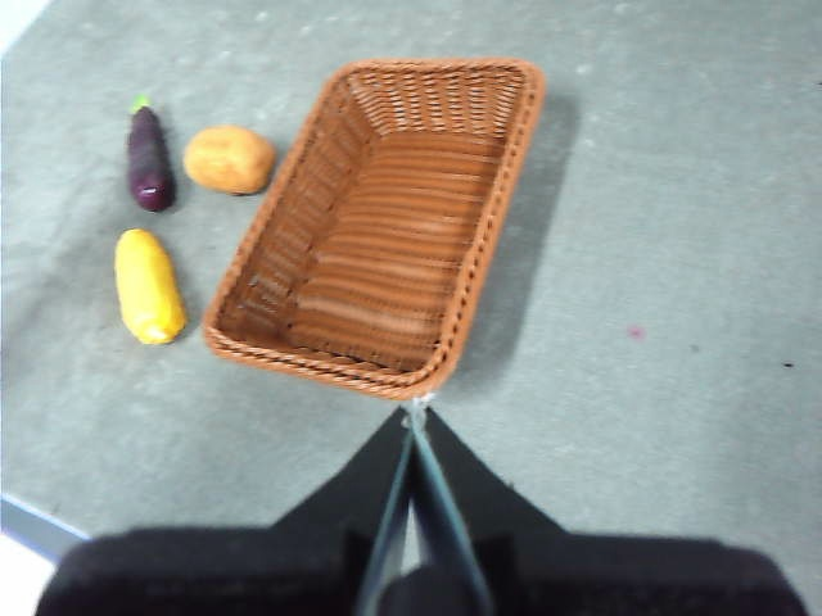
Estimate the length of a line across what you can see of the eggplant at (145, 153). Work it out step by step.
True size ≈ 3.6 cm
Edges: (129, 158), (166, 149)
Size in the image = √((166 − 129)² + (158 − 149)²) = 38 px
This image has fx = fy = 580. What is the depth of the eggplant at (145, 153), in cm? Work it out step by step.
Depth = focal length × true size ÷ size in the image = 580 × 3.6 ÷ 38 = 54.9 cm
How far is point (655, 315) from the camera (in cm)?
39.4
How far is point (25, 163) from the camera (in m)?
0.678
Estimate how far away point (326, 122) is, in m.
0.491
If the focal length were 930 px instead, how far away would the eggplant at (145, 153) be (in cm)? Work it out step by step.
Depth = focal length × true size ÷ size in the image = 930 × 3.6 ÷ 38 = 88.1 cm
